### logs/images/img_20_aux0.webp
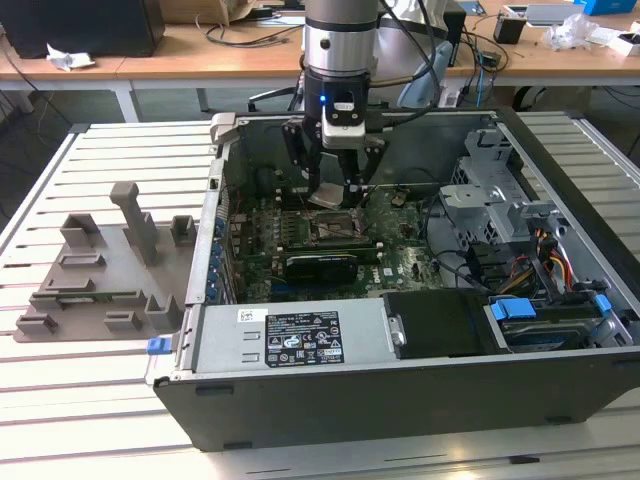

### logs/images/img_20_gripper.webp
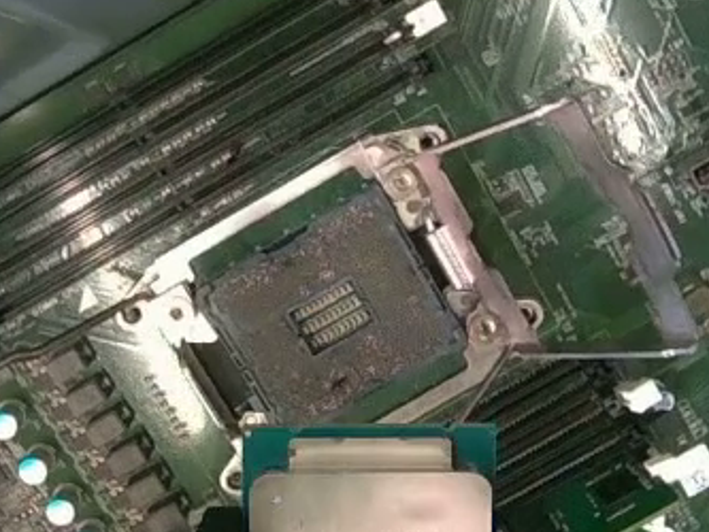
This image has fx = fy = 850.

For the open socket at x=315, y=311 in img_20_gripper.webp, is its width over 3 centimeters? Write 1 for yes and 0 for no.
1

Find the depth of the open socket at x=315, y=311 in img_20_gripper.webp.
23.4 centimeters

